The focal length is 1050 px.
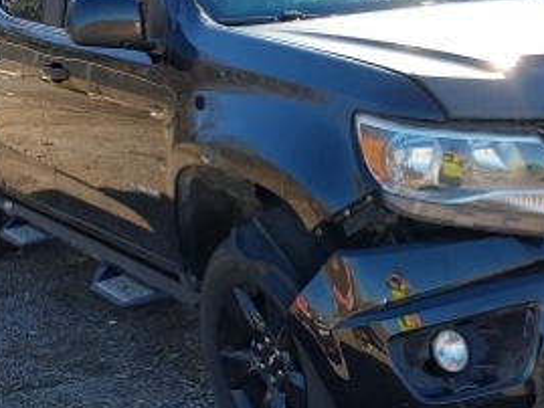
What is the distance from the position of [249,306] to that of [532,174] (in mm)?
1083

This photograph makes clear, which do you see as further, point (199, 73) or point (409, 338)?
point (199, 73)

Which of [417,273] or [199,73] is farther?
[199,73]

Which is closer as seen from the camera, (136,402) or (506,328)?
(506,328)

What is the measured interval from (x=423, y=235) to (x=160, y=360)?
7.09ft

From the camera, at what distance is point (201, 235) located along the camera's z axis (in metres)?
3.79

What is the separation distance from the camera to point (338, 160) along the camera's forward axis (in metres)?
2.87

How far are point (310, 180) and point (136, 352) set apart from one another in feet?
6.91

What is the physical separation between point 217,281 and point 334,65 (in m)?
0.88

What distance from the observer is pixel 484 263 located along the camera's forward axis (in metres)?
2.71

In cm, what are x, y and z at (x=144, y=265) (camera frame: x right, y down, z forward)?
(-52, 25, 429)

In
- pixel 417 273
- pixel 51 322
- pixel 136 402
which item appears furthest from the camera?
pixel 51 322

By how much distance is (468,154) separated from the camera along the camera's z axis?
8.88 feet

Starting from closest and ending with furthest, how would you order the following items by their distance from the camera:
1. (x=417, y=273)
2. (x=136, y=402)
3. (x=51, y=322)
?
(x=417, y=273) → (x=136, y=402) → (x=51, y=322)

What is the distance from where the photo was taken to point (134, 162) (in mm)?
4091

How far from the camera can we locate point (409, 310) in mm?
2683

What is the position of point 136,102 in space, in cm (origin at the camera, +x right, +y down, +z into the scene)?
(-51, -38, 395)

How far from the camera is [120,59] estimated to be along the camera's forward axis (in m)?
4.02

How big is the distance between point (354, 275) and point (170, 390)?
1796mm

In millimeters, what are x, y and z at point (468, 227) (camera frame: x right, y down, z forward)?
(518, 61, 2744)

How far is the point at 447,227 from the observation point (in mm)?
2767

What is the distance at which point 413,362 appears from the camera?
2740 mm

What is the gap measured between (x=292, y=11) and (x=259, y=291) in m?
1.09
